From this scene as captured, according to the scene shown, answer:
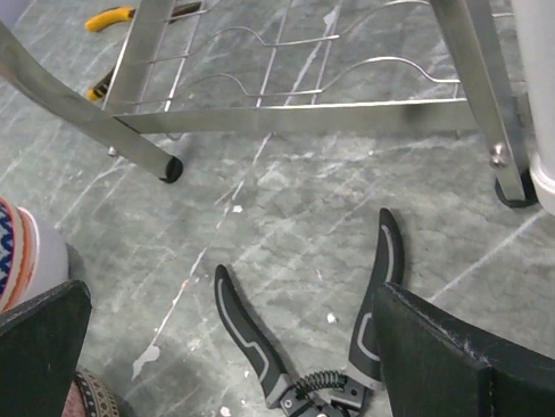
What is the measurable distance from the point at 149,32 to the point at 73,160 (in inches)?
6.81

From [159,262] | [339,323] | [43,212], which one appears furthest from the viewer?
[43,212]

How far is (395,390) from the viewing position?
0.128m

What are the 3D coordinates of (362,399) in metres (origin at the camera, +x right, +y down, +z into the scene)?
(0.047, 0.105, 0.271)

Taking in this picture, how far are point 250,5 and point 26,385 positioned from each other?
1.302 ft

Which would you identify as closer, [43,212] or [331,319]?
[331,319]

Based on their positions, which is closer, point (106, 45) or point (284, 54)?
point (284, 54)

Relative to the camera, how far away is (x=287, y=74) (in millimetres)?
388

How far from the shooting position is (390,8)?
36.0 centimetres

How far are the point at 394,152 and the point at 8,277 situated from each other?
0.296m

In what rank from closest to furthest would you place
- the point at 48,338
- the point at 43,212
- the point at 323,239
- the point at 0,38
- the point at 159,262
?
the point at 48,338 → the point at 0,38 → the point at 323,239 → the point at 159,262 → the point at 43,212

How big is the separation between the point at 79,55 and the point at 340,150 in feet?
1.217

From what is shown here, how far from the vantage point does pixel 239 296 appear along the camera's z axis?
0.342 m

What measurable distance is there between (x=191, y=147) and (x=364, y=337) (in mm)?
221

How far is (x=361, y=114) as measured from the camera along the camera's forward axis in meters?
0.306

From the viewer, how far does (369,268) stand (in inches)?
11.93

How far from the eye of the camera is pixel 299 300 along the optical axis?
318mm

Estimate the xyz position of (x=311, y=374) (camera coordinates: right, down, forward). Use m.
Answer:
(0.020, 0.099, 0.294)

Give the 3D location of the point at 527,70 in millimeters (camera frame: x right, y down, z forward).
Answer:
(77, -43, 158)

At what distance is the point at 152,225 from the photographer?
407mm

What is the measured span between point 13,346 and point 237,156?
0.296m

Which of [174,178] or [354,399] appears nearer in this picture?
[354,399]

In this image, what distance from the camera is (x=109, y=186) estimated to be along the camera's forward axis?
1.486ft
